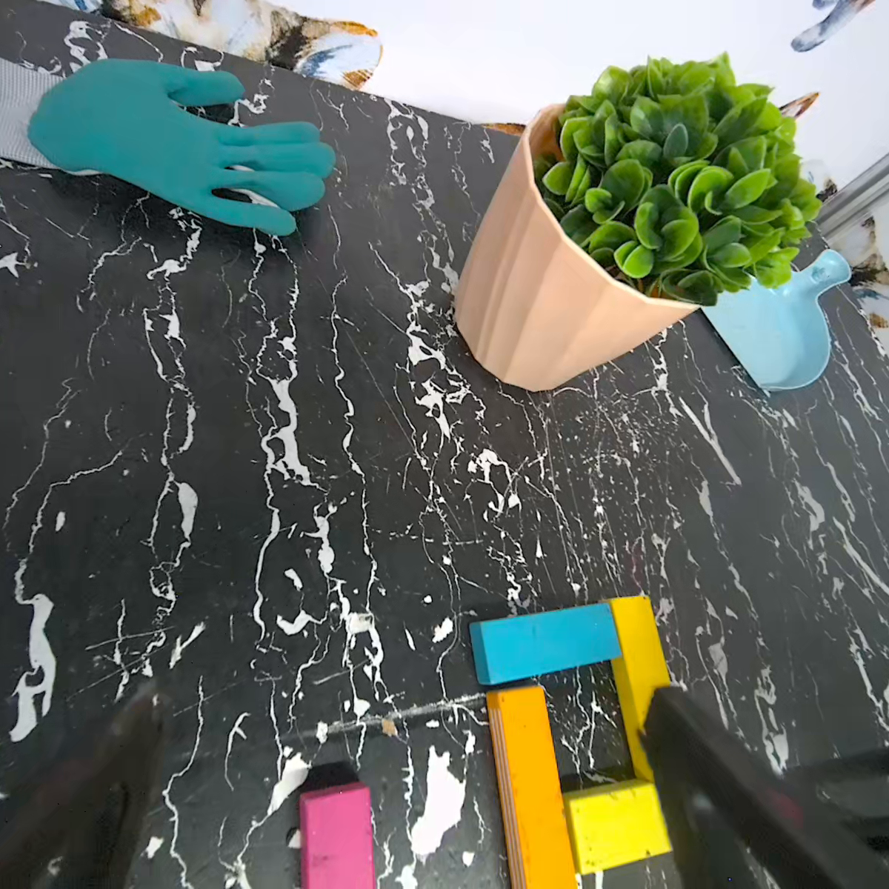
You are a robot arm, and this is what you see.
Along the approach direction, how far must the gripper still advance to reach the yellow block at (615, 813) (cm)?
Approx. 8.2 centimeters.
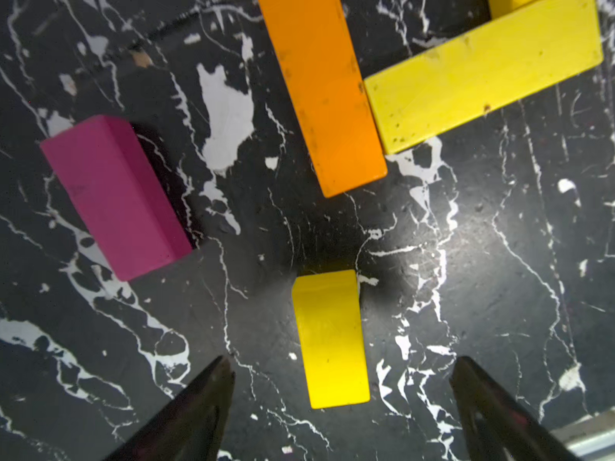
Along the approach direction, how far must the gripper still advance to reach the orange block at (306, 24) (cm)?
Approx. 5.3 centimeters.
